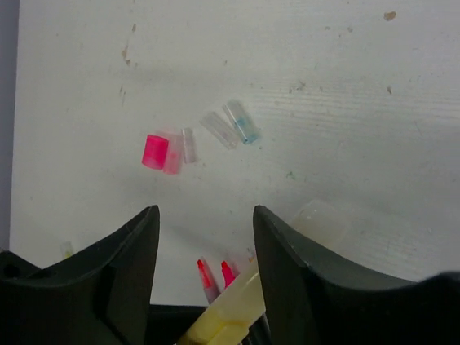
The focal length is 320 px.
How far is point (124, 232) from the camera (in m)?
0.111
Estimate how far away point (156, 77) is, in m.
0.334
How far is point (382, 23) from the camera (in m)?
0.205
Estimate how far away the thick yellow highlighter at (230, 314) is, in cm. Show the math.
Physical size: about 2.2 cm
Edge pixels: (214, 300), (248, 330)
Size in the image = sqrt((248 - 214)^2 + (330 - 300)^2) = 45 px
Depth = focal length * physical size / size in the image = 320 * 2.2 / 45 = 15.6 cm
